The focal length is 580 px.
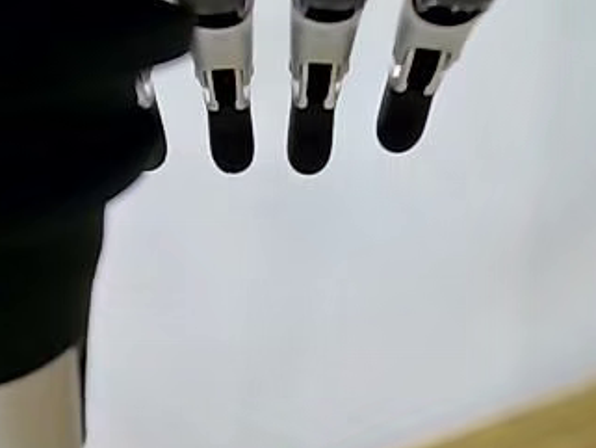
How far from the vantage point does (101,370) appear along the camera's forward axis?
15.85 inches

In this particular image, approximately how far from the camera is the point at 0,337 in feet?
0.168

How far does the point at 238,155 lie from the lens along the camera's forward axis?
18.0 cm

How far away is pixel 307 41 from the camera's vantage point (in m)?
0.141

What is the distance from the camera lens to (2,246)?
49 mm

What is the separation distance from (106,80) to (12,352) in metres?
0.028

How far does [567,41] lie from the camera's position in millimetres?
319

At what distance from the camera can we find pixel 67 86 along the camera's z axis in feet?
0.169

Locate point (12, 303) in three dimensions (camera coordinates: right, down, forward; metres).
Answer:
(-0.027, 0.007, 0.051)

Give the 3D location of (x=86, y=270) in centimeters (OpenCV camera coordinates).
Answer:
(-2.3, 0.5, 6.0)

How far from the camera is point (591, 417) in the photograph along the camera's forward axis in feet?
0.795

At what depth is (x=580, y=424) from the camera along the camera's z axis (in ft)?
0.798

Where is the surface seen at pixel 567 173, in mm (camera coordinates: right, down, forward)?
(126, -23, 308)
